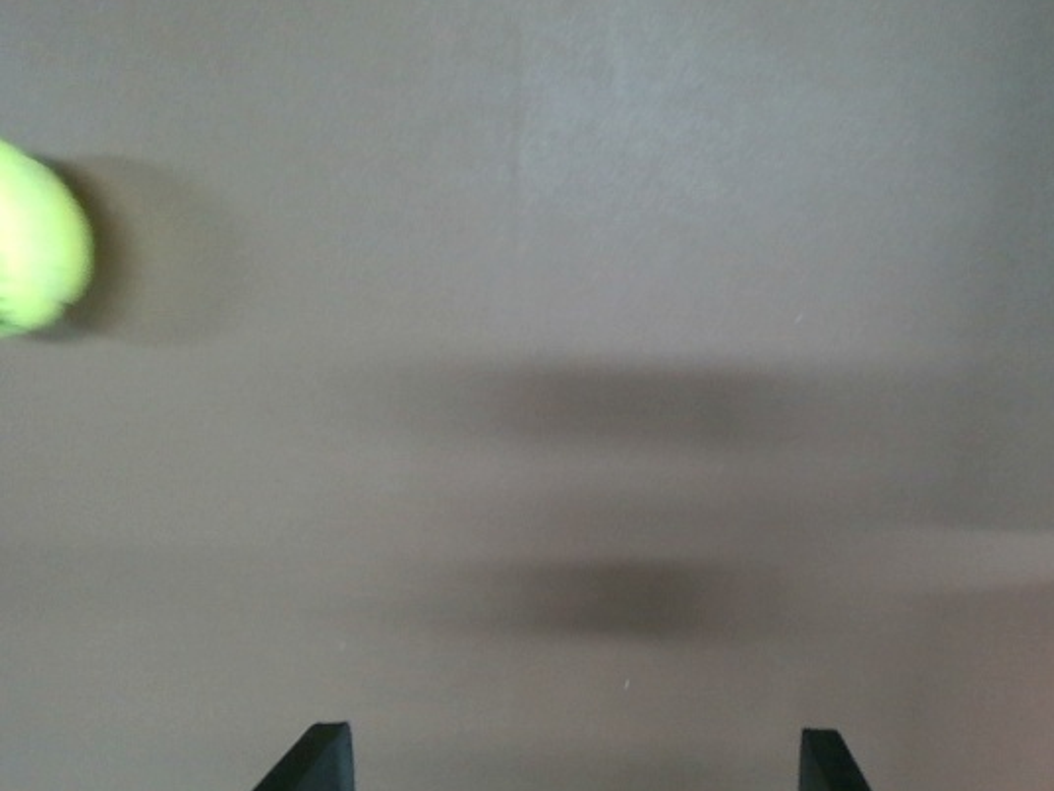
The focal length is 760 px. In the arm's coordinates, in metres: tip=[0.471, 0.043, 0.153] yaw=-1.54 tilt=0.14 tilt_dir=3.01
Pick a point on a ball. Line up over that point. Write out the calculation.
Ball: at (46, 235)
Where the gripper would land: (612, 519)
Offset right in the picture ≈ -0.191 m
Offset up in the picture ≈ 0.114 m
Picture right, in the arm's axes = (cos(yaw), sin(yaw)) = (cos(-1.54), sin(-1.54)) = (0.031, -1.000)
Picture up, in the arm's axes = (-sin(yaw), cos(yaw)) = (1.000, 0.031)
Move = offset right * picture right + offset up * picture up = -0.191 * (0.031, -1.000) + 0.114 * (1.000, 0.031) = (0.108, 0.195) m
New position = tip + move = (0.471, 0.043) + (0.108, 0.195) = (0.579, 0.238) m
Distance to move = sqrt(0.108^2 + 0.195^2) = 0.223 m
Lined up to begin with (within 0.02 m)? 0.223 >= 0.02, so no
